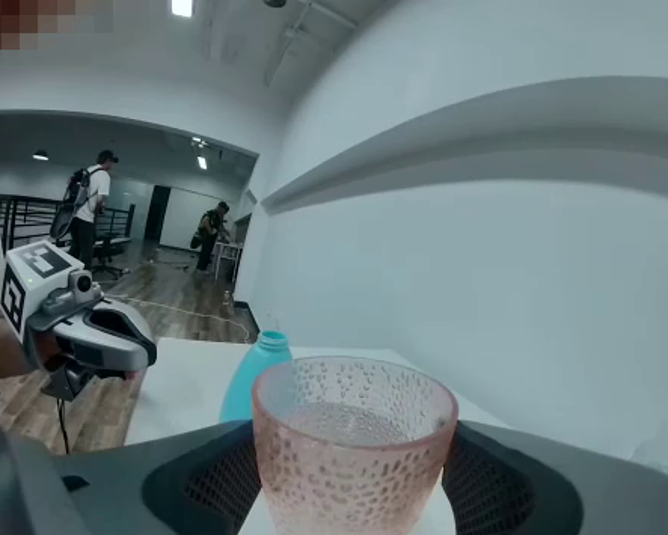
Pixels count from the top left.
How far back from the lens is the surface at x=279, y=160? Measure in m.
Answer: About 2.586 m.
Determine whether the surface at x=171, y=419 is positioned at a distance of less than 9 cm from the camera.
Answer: No.
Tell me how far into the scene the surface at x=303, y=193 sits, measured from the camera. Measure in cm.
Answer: About 202.5 cm.
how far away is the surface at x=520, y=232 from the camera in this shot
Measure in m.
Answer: About 0.468 m.
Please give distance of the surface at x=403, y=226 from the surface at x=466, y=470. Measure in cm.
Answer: About 86.1 cm.
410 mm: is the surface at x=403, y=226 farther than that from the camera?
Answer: Yes.
